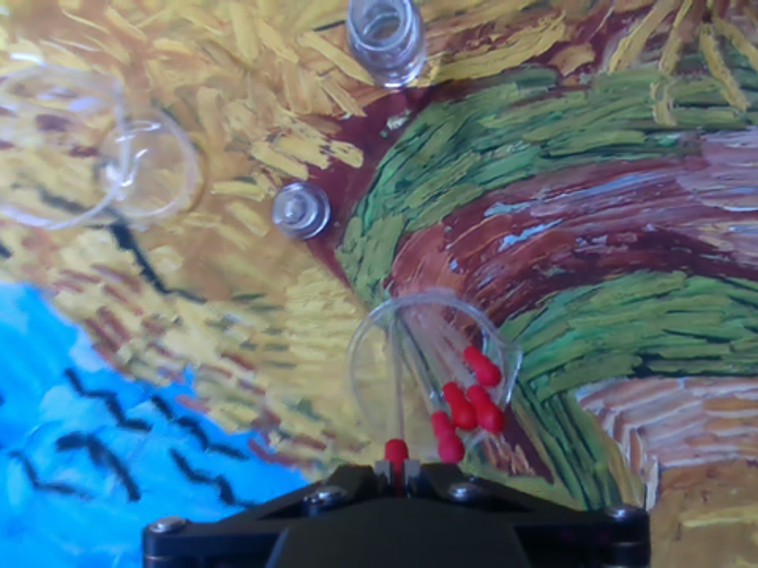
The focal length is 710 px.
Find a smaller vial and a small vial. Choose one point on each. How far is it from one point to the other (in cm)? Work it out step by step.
Smaller vial: pixel (300, 210), depth ≈ 47.7 cm
Small vial: pixel (398, 54), depth ≈ 44.0 cm
Gap across the image ≈ 11.4 cm
Depth gap = 47.7 - 44.0 = 3.7 cm
Straight-line distance = √(gap across the image² + depth gap²) = √(11.4² + 3.7²) = 12.0 cm
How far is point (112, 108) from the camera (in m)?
0.49
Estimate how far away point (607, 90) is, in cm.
45.4
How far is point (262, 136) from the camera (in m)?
0.48
